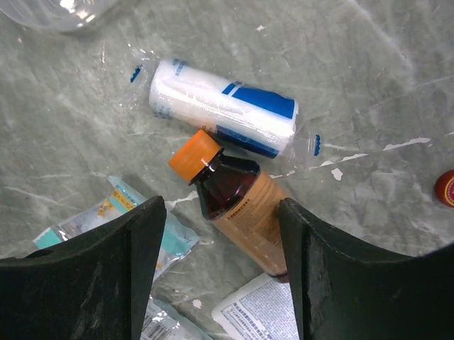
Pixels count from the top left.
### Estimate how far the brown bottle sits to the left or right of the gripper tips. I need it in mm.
right: 7 millimeters

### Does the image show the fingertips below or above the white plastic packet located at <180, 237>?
above

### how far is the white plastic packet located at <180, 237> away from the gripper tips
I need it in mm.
54 millimeters

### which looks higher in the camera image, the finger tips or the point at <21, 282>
the finger tips

